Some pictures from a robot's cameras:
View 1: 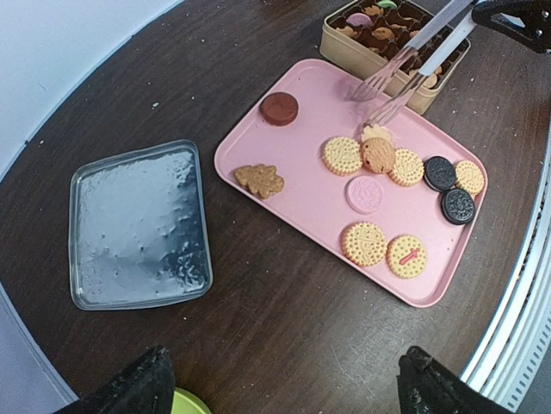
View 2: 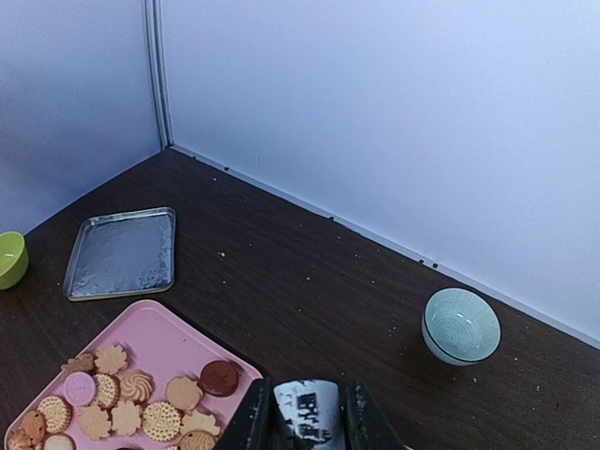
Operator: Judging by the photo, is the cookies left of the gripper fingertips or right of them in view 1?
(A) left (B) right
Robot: (B)
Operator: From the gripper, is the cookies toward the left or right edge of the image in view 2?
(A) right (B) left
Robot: (B)
